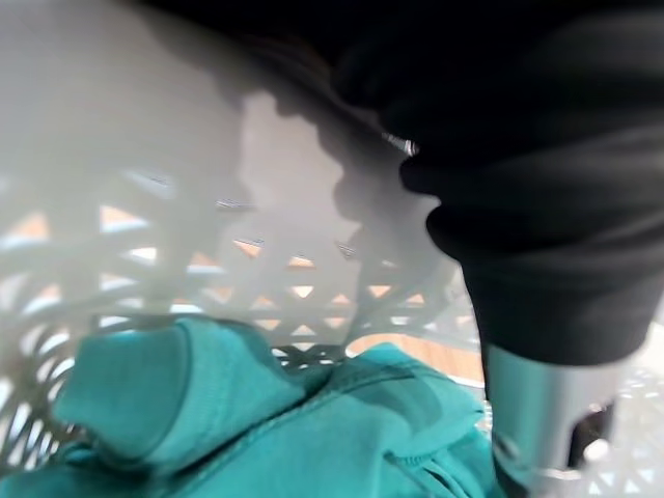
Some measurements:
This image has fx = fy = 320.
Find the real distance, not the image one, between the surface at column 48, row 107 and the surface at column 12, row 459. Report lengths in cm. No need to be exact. ~8 cm
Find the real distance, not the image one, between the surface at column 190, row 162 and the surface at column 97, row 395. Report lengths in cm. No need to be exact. ~7 cm
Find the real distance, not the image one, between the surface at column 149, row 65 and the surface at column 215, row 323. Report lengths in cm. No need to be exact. ~7 cm
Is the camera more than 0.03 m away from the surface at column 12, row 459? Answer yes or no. yes
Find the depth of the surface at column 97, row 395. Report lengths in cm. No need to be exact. ~6 cm
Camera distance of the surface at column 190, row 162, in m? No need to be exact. ~0.10 m
